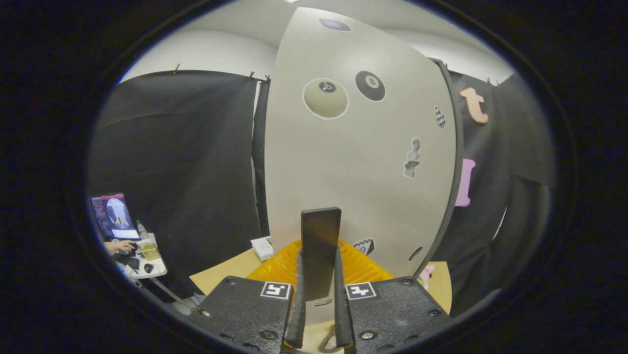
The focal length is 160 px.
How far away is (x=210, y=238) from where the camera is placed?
0.949 m

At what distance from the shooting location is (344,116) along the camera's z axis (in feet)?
0.471

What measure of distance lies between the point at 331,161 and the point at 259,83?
4.886 feet

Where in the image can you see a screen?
(115, 216)

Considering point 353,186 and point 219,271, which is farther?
point 219,271

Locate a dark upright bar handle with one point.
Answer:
(321, 236)

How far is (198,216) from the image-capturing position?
34.90 inches

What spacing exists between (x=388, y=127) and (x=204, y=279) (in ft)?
3.057

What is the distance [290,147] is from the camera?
0.137m

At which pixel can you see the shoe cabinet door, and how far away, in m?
(357, 147), 0.152 m

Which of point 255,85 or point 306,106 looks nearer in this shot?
point 306,106

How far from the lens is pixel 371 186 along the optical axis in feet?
0.534

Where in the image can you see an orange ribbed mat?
(282, 266)

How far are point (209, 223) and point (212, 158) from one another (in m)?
0.539

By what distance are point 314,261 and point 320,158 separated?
0.106 meters

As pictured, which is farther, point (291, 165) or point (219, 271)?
point (219, 271)

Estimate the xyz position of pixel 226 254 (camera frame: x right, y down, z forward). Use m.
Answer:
(-0.755, 0.666, 1.040)

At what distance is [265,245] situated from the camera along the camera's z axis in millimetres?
729

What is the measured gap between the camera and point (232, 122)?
40.01 inches

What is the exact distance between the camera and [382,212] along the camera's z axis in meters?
0.174

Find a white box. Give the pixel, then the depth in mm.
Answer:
(262, 248), 708 mm

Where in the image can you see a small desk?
[145,264]

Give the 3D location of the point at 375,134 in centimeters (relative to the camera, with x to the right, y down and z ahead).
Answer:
(5.9, -5.8, 15.3)
